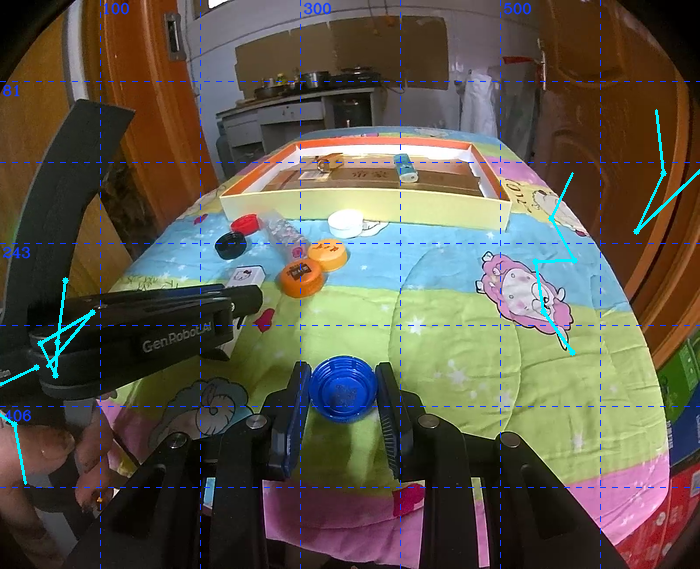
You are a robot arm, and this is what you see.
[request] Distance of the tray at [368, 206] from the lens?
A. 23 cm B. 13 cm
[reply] A
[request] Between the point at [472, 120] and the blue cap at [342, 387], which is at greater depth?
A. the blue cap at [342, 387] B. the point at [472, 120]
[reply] B
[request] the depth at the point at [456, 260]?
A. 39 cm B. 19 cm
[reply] B
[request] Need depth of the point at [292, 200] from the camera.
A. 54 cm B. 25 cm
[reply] B
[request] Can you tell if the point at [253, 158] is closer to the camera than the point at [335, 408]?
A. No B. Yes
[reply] A
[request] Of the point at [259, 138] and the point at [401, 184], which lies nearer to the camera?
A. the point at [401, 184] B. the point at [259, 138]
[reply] A
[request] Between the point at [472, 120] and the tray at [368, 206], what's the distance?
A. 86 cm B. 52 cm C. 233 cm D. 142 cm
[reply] D
